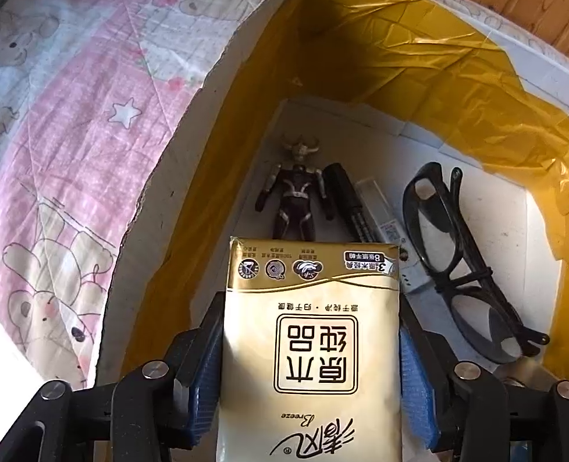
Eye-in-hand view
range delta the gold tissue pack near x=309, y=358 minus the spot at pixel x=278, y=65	-9.1 cm
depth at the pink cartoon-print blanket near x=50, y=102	23.9 cm
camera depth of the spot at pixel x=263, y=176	22.5 cm
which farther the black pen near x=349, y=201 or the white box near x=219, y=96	the black pen
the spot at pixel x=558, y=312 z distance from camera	18.0 cm
